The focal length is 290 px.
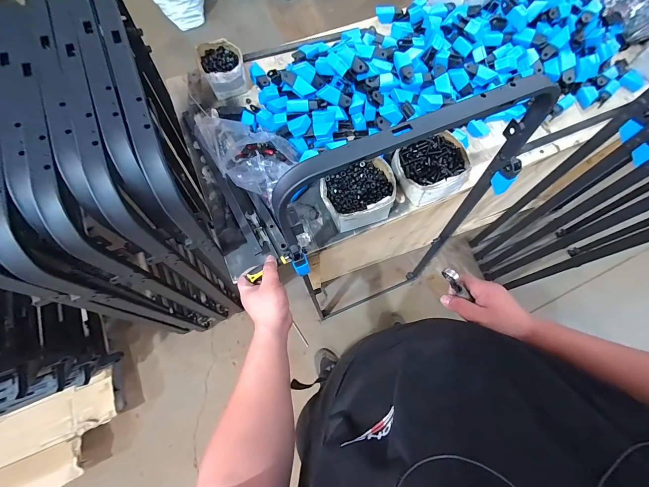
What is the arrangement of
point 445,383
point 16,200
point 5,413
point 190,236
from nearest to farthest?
1. point 445,383
2. point 16,200
3. point 190,236
4. point 5,413

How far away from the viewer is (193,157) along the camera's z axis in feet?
2.474

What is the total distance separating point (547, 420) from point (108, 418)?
148.0 centimetres

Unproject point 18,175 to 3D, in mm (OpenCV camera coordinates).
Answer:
(-415, -93, 397)

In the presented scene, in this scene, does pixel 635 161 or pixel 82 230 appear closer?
pixel 82 230

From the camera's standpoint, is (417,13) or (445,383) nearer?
(445,383)

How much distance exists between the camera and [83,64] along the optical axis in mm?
447

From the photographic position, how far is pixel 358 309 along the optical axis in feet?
4.467

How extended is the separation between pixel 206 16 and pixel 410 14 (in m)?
1.904

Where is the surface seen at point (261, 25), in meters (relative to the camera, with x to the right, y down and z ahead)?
(-0.466, -1.605, 2.145)

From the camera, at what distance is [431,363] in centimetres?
31.0

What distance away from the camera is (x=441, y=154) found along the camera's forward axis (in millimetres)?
674

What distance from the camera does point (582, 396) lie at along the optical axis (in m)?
0.231

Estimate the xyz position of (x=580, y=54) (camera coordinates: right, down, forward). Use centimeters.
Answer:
(72.1, -53.2, 82.0)

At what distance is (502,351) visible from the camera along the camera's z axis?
30.6 cm

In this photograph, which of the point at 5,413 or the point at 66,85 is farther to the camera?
the point at 5,413

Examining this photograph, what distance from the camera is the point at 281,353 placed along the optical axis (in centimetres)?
44.9

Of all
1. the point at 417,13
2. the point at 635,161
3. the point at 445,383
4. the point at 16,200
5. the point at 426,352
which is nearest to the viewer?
the point at 445,383

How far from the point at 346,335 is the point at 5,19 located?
1.338 meters

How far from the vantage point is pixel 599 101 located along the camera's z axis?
80.6 cm

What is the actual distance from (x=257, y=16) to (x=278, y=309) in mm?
2442

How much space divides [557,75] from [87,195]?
1.104 m

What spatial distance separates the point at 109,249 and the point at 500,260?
143.6 centimetres
